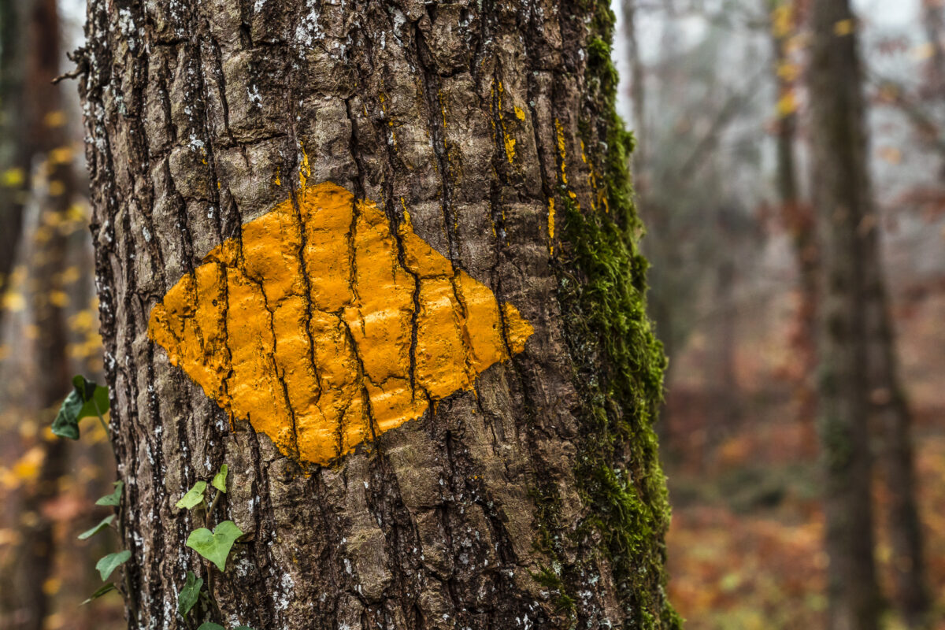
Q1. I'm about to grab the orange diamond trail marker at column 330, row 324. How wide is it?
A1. 18.2 cm

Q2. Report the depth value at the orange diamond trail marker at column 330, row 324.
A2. 33.8 cm

